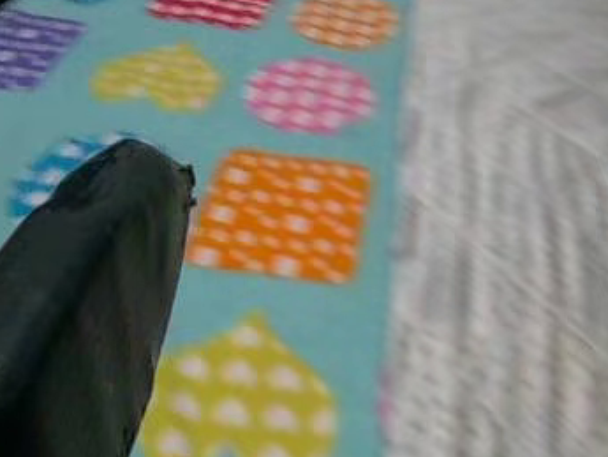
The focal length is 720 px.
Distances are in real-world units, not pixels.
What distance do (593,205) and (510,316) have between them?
0.524 ft

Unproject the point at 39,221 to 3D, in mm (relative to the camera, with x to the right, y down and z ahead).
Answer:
(-27, -1, 76)

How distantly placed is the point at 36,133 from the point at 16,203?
8.7cm

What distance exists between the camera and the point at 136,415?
8.8cm

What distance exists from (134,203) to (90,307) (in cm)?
1.5

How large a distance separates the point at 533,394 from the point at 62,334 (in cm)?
47.0

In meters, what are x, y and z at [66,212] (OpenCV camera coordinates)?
(-0.024, -0.002, 0.077)

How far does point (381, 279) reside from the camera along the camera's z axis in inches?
21.56

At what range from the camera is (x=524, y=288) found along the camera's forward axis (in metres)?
0.551

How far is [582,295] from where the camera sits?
0.547 m

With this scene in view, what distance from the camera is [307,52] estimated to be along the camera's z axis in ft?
2.495

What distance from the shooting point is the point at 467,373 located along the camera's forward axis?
19.60 inches

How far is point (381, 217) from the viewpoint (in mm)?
594

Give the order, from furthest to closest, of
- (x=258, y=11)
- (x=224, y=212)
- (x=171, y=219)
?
1. (x=258, y=11)
2. (x=224, y=212)
3. (x=171, y=219)

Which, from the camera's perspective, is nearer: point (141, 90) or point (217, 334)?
point (217, 334)

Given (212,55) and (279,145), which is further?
(212,55)

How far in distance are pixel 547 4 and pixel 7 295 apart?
3.038 ft

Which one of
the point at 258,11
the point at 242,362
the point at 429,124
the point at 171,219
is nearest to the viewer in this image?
the point at 171,219

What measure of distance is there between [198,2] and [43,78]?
0.208 metres

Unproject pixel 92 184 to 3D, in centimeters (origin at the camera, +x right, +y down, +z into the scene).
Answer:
(-2.4, -0.5, 8.3)

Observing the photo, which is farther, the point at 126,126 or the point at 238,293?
the point at 126,126

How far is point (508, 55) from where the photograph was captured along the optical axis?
2.573 feet

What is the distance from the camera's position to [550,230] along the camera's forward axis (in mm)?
596
